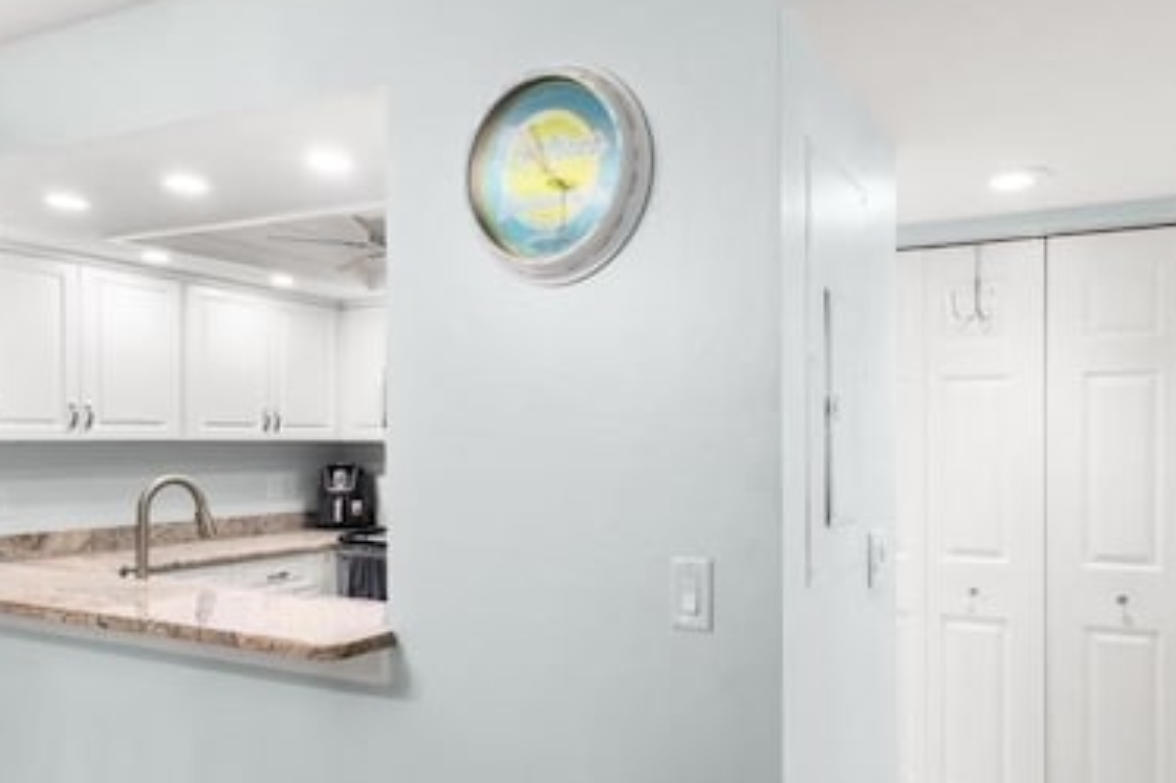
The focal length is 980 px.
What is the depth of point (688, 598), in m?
1.621
